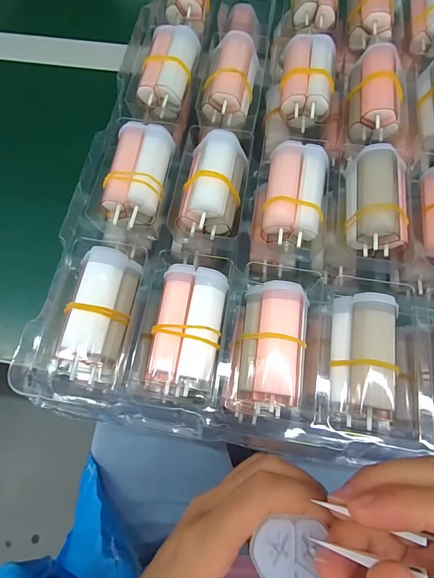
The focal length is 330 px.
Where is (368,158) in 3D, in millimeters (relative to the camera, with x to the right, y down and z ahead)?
(97, -84, 211)

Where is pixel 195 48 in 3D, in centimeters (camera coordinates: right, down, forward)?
(-1.7, -18.8, 25.6)

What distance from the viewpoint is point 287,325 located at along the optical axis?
0.173m

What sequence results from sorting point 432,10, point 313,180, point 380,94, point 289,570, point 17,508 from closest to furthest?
point 289,570
point 313,180
point 380,94
point 432,10
point 17,508

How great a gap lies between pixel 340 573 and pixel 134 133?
256 mm

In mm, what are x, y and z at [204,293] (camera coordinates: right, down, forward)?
(-7, 3, 181)

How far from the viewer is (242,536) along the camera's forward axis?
146 mm

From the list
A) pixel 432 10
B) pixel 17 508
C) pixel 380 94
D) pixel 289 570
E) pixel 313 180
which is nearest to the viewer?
pixel 289 570

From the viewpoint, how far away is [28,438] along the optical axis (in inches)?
33.46

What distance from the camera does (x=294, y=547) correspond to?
145mm

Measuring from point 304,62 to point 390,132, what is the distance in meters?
0.081

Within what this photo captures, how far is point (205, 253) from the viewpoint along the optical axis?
0.240 m

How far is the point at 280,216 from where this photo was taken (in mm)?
197

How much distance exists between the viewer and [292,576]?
0.141m

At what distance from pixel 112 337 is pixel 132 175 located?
0.101 meters

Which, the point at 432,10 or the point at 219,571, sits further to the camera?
the point at 432,10

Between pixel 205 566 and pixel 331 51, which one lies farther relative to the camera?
pixel 331 51

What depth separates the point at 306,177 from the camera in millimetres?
205

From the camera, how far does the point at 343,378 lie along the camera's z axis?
176 mm

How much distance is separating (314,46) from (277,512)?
0.301 meters

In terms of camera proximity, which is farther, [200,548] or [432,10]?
[432,10]

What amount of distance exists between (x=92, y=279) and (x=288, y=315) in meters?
0.112

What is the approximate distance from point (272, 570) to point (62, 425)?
879mm
